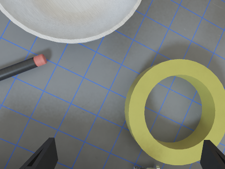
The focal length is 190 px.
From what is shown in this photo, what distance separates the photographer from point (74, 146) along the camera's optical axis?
0.204 m

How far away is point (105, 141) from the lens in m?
0.207

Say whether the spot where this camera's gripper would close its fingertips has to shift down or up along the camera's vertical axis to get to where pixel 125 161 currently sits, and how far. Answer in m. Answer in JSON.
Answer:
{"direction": "down", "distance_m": 0.044}

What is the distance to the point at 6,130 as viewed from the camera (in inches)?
7.74

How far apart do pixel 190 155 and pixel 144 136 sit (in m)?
0.053

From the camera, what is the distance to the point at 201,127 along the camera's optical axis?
209 millimetres

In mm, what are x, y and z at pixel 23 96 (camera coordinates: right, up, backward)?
(-92, -12, -199)

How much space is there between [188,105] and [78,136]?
12.8 centimetres

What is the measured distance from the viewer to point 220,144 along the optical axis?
0.725 feet

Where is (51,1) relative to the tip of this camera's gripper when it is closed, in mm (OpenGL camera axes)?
(-73, 127, -79)

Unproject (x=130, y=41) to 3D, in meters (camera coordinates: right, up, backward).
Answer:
(0.020, 0.048, -0.211)

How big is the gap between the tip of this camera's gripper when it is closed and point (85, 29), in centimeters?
12.7

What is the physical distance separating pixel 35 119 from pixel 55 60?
6.5 centimetres

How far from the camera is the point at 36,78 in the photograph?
0.200 metres

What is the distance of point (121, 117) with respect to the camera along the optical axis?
209 mm

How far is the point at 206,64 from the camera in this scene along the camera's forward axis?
0.220 metres

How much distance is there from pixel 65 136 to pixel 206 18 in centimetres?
20.8

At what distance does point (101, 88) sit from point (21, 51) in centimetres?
9.1

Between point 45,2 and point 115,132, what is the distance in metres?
0.154

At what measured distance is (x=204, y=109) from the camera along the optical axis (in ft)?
0.699

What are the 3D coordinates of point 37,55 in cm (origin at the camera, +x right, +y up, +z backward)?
(-7.8, 3.1, -20.0)
